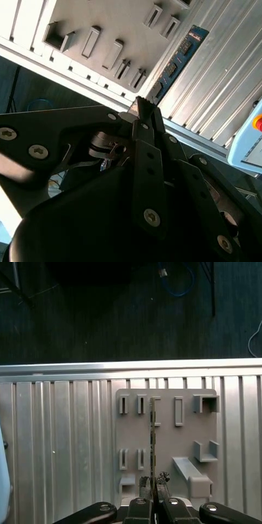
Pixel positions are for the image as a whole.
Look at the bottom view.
For this image, determine the depth of the surface at (242, 275).
1: 0.12 m
2: 0.59 m
3: 1.30 m
4: 0.27 m
Answer: 3
camera to the surface at (202, 442) distance pls
1: 0.09 m
2: 0.44 m
3: 0.16 m
4: 0.26 m
Answer: 2
The surface at (108, 345) — depth?
1: 1.28 m
2: 0.80 m
Answer: 1
Tell me the distance from the viewpoint to the surface at (114, 446).
1: 0.45 m
2: 0.68 m
Answer: 1
